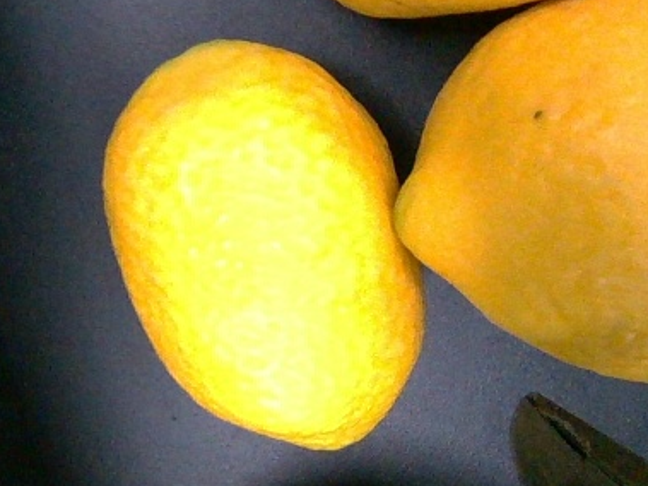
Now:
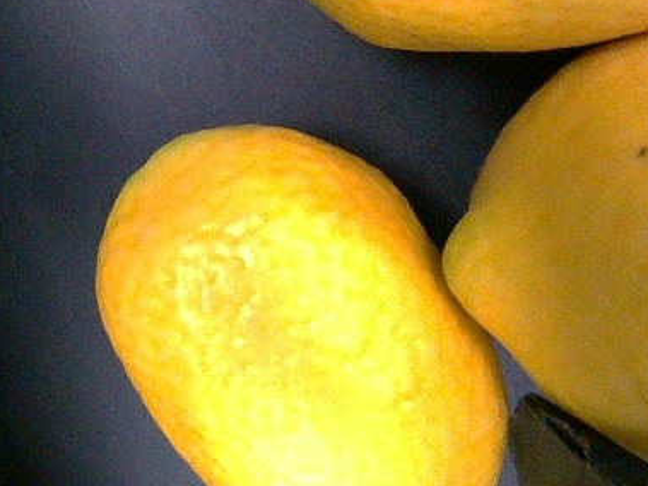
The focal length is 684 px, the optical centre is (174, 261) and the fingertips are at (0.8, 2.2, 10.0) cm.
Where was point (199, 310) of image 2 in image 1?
[191, 201]
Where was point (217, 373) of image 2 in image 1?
[199, 263]
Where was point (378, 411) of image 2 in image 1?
[322, 309]
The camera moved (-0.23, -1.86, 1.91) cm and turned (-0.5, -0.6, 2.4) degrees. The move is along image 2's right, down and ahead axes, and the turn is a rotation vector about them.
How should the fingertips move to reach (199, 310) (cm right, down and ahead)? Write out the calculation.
In image 1: (191, 201)
Lens distortion: small
Corrected for the turn = (191, 201) rotated by (0.5, 0.6, -2.4) degrees = (196, 194)
Parallax in y = 194 - 310 = -116 px
Pixels from centre = 194 - 261 = -67 px
Depth = (focal length · move down - pixels from centre · move ahead) / parallax = (684 · (-1.86) - (-67) · 1.91) / (-116) = (-1272.24 - (-127.97)) / (-116) = -1144.27 / (-116) = 9.9 cm
Right of the camera = (x - centre x) · depth / focal length = (199 - 174) · 9.9 / 684 = 0.4 cm
Down from the camera = (y - centre y) · depth / focal length = (310 - 261) · 9.9 / 684 = 0.7 cm
From the fingertips = (right, down, depth) - fingertips = (0.4, 0.7, 9.9) - (0.8, 2.2, 10.0) = (-0.4, -1.5, -0.1) cm
Between the fingers? maybe
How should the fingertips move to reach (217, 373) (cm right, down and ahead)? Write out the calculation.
In image 1: (199, 263)
Lens distortion: small
Corrected for the turn = (199, 263) rotated by (0.5, 0.6, -2.4) degrees = (206, 256)
Parallax in y = 256 - 373 = -117 px
Pixels from centre = 256 - 261 = -5 px
Depth = (focal length · move down - pixels from centre · move ahead) / parallax = (684 · (-1.86) - (-5) · 1.91) / (-117) = (-1272.24 - (-9.55)) / (-117) = -1262.69 / (-117) = 10.8 cm
Right of the camera = (x - centre x) · depth / focal length = (217 - 174) · 10.8 / 684 = 0.7 cm
Down from the camera = (y - centre y) · depth / focal length = (373 - 261) · 10.8 / 684 = 1.8 cm
From the fingertips = (right, down, depth) - fingertips = (0.7, 1.8, 10.8) - (0.8, 2.2, 10.0) = (-0.1, -0.4, 0.8) cm
Between the fingers? maybe
